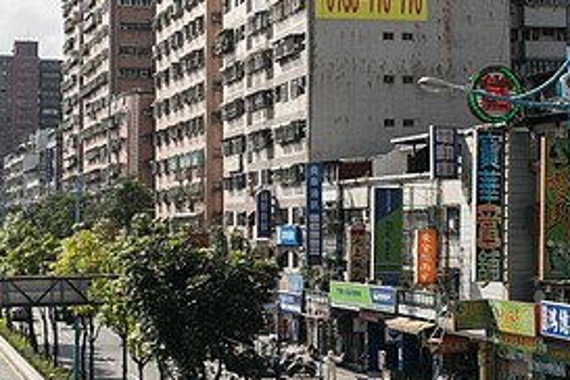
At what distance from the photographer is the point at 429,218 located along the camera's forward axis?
54428 mm

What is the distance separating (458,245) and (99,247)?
1719 cm

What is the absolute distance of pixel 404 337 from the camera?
58.4 metres

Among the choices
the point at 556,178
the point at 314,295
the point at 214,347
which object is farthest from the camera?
the point at 314,295

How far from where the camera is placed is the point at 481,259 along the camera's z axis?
152 feet

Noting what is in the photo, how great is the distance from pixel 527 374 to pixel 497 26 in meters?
32.9

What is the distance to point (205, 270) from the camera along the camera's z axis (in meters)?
28.8

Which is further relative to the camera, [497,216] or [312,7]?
[312,7]

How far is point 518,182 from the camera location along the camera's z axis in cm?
4609

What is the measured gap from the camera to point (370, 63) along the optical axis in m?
72.8

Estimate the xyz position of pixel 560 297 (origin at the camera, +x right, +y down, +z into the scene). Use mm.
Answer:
(9971, 3883, 44249)

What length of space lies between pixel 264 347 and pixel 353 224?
312 inches

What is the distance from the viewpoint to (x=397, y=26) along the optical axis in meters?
72.6

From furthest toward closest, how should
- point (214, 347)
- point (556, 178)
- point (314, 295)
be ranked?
point (314, 295) > point (556, 178) > point (214, 347)

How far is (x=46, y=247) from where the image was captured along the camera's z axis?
2746 inches

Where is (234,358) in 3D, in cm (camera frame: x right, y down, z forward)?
(-118, 396, 2890)

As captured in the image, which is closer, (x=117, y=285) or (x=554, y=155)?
(x=117, y=285)

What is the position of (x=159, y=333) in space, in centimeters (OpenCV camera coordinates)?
(-292, 333, 2857)

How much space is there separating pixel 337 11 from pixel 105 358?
80.3 feet

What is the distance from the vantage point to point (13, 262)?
74162 mm

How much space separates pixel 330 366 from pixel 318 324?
7584 mm

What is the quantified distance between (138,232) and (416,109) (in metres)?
44.1

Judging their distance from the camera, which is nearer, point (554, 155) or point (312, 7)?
point (554, 155)
